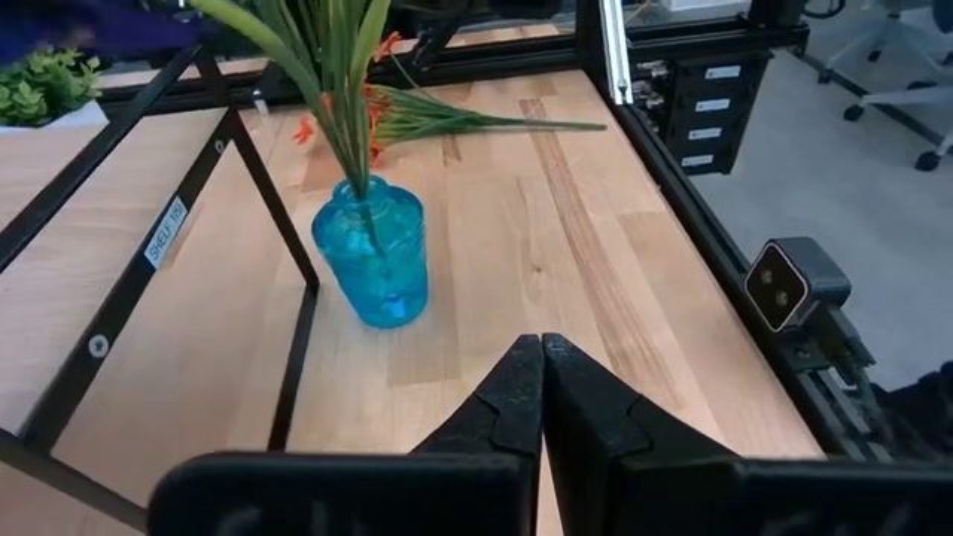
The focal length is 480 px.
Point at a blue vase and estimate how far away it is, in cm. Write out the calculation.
Position in the image: (368, 231)
Edge pixels: (327, 258), (425, 246)
Span in the image = sqrt((425 - 327)^2 + (258 - 246)^2) = 99 px
Actual span: about 6.2 cm
Depth = focal length * actual span / span in the image = 480 * 6.2 / 99 = 30.1 cm
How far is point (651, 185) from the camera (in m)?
0.44
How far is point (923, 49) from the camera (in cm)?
236.6
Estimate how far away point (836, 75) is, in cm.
243.0
